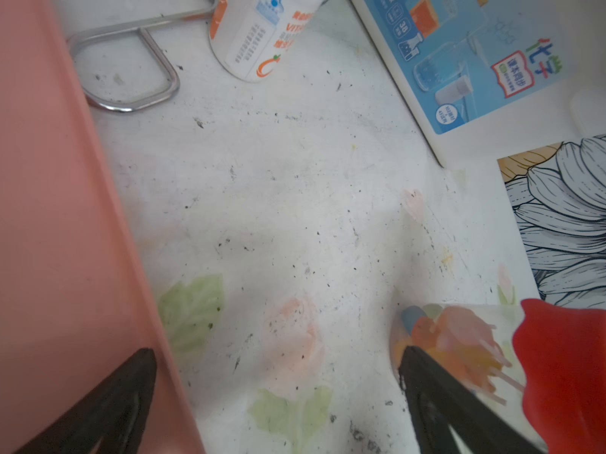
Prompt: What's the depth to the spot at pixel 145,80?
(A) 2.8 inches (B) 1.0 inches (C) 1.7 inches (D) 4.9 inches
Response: (D) 4.9 inches

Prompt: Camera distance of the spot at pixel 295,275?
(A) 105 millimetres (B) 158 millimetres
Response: (B) 158 millimetres

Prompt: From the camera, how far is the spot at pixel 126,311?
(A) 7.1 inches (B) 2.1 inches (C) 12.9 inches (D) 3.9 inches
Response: (D) 3.9 inches

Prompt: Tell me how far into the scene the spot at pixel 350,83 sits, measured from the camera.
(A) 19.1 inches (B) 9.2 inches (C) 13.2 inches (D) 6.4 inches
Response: (B) 9.2 inches

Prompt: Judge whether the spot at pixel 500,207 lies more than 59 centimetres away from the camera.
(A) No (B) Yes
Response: (A) No

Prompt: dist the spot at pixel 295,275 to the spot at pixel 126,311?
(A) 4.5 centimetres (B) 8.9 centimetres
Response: (B) 8.9 centimetres

